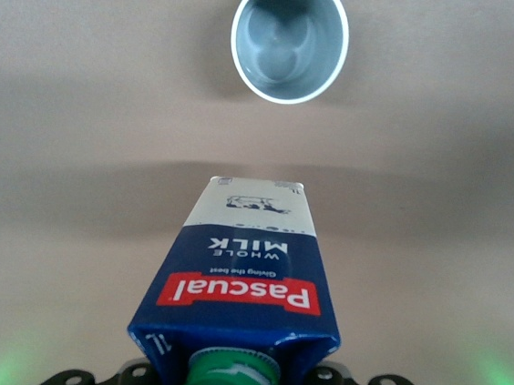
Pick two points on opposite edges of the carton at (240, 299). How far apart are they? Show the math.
True span ~ 7.1 cm
Opposite edges: (128, 326), (325, 279)
Span in pixels = sqrt((325 - 128)**2 + (326 - 279)**2) = 203 px
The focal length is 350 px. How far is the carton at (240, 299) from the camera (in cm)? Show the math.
Distance = focal length * true span / span in pixels = 350 * 7.1 / 203 = 12.2 cm
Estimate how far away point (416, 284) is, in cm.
46.7
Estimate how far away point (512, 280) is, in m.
0.473
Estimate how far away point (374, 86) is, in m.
0.351
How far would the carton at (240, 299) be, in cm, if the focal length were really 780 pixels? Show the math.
Distance = focal length * true span / span in pixels = 780 * 7.1 / 203 = 27.3 cm
